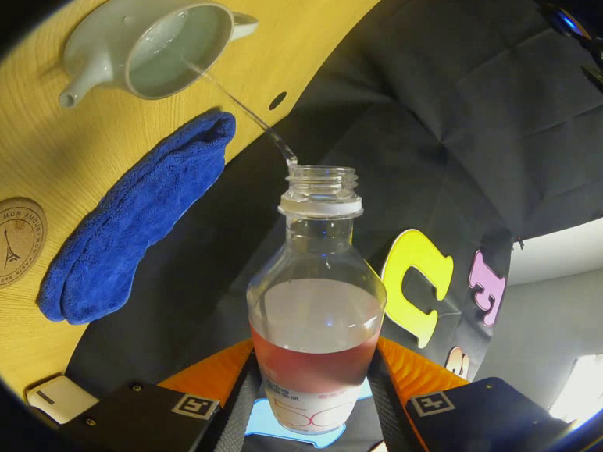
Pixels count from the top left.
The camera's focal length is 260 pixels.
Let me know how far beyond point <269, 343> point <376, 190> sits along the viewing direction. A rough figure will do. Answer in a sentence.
Point <376, 190> is farther by 53 cm.
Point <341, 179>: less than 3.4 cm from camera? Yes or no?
No
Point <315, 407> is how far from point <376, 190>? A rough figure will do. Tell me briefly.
approx 60 cm
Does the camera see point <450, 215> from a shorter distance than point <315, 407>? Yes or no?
No
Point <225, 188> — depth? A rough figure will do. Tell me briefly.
About 53 cm from the camera.
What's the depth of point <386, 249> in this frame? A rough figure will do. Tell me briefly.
Approximately 61 cm.
